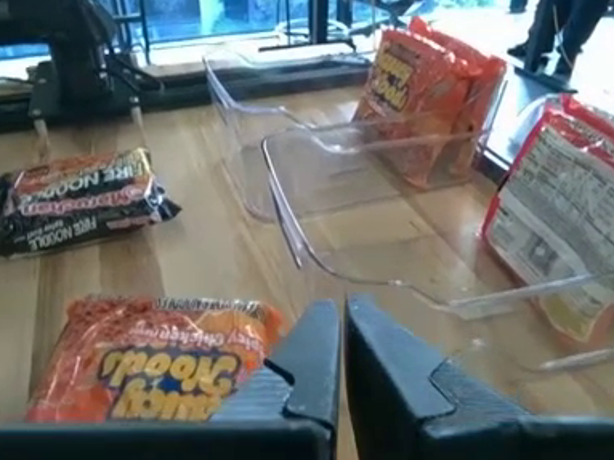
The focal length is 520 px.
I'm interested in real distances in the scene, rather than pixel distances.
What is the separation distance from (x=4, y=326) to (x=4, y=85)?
18.53 inches

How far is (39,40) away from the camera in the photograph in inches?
22.04

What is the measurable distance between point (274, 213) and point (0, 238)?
216mm

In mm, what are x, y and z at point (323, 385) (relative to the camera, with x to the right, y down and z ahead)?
(2, 20, 67)

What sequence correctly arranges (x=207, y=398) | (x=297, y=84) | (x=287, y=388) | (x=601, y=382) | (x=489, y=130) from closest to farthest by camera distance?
1. (x=287, y=388)
2. (x=207, y=398)
3. (x=601, y=382)
4. (x=489, y=130)
5. (x=297, y=84)

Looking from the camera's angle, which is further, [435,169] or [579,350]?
[435,169]

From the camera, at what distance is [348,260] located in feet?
1.341

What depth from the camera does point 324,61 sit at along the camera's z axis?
74.6 centimetres

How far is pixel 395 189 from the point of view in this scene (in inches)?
19.49

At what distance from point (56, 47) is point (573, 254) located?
1.804 feet

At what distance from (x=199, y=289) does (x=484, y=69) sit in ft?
0.990

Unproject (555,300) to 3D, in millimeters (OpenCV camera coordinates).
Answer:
(167, 47, 353)

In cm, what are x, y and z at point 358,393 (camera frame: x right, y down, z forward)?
(0.8, 2.7, 8.7)

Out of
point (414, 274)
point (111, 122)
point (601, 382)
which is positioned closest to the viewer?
point (601, 382)

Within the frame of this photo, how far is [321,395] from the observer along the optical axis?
0.214 ft

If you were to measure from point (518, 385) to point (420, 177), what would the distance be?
233 millimetres

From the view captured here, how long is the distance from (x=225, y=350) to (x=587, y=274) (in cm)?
23.2

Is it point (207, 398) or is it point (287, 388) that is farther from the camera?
point (207, 398)

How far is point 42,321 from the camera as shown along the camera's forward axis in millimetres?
348

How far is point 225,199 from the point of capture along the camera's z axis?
476 mm

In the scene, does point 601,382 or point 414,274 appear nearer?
point 601,382

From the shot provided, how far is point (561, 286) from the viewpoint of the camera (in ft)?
1.144

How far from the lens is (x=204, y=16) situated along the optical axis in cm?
346.9
